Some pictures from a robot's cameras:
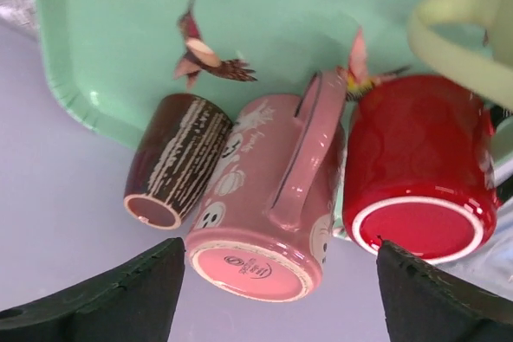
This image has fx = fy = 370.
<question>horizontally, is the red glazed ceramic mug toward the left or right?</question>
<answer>Right</answer>
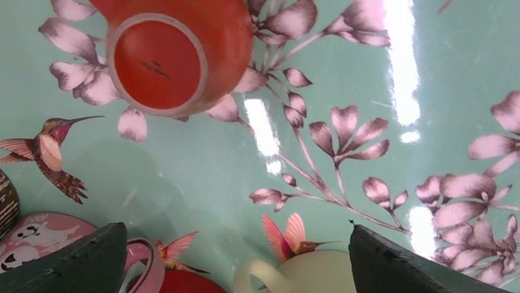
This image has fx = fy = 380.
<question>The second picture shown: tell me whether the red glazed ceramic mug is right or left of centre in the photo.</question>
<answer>Left</answer>
